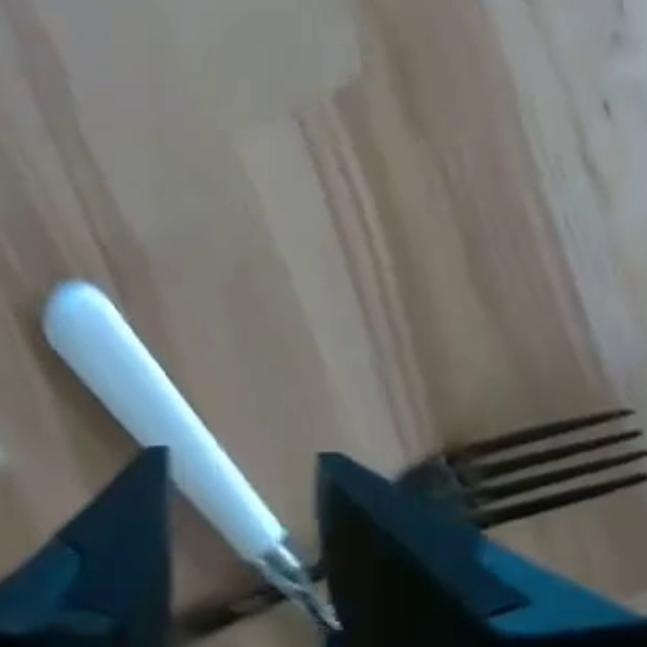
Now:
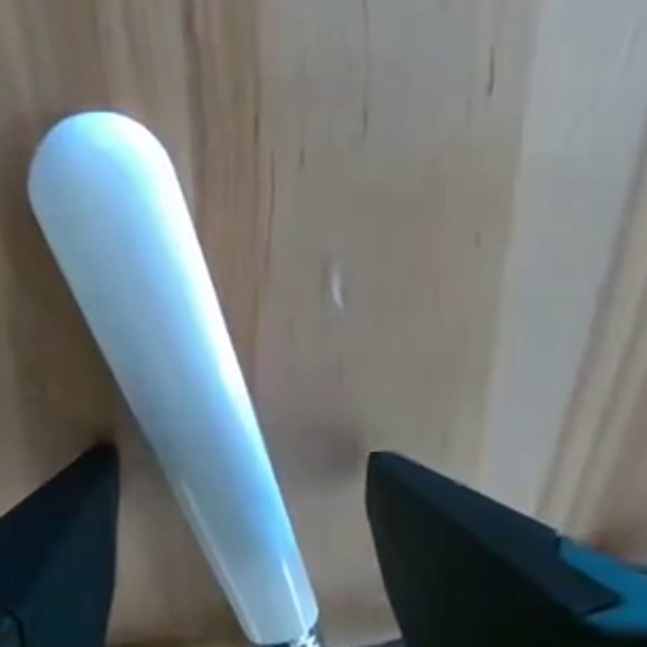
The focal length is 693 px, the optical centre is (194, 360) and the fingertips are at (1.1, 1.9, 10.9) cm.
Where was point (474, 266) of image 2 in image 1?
[282, 300]
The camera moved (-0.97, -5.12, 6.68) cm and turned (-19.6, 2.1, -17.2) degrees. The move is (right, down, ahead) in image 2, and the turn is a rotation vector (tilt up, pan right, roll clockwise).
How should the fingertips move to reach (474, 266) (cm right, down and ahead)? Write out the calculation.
In image 1: (282, 300)
Lens distortion: small
With the camera's turn undone = (282, 300) rotated by (19.6, -2.1, 17.2) degrees = (315, 77)
Disparity in y = 77 - 266 = -189 px
Pixels from centre = 77 - 360 = -283 px
Depth = (focal length * move down - pixels from centre * move ahead) / disparity = (693 * (-5.12) - (-283) * 6.68) / (-189) = (-3548.16 - (-1890.44)) / (-189) = -1657.72 / (-189) = 8.8 cm
Right of the camera = (x - centre x) * depth / focal length = (474 - 194) * 8.8 / 693 = 3.6 cm
Down from the camera = (y - centre y) * depth / focal length = (266 - 360) * 8.8 / 693 = -1.2 cm
From the fingertips = (right, down, depth) - fingertips = (3.6, -1.2, 8.8) - (1.1, 1.9, 10.9) = (2.5, -3.1, -2.1) cm
Is that point where the fingertips would close? no
